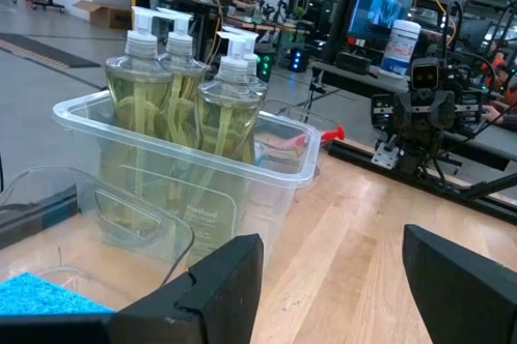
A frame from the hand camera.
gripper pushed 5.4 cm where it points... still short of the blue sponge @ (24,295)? Yep
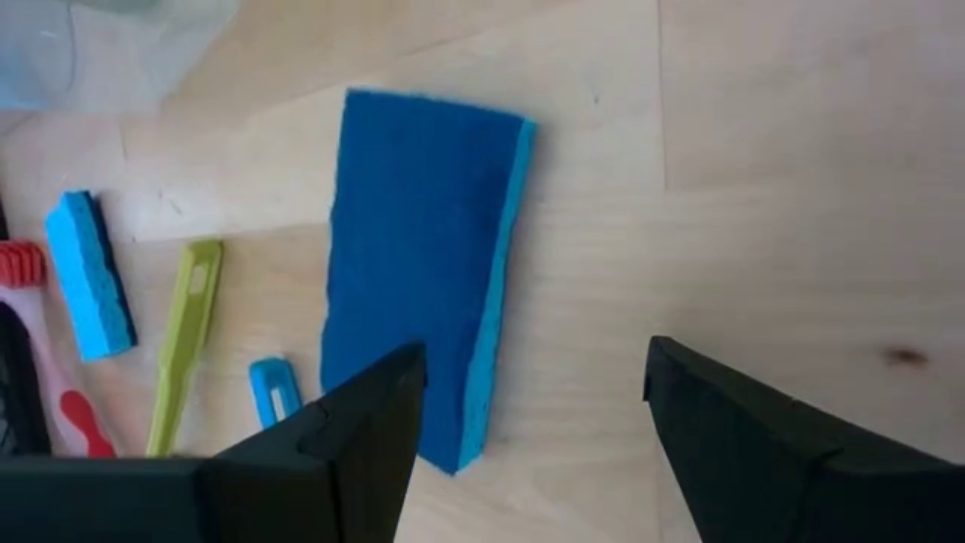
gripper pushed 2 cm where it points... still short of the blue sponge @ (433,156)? Yep
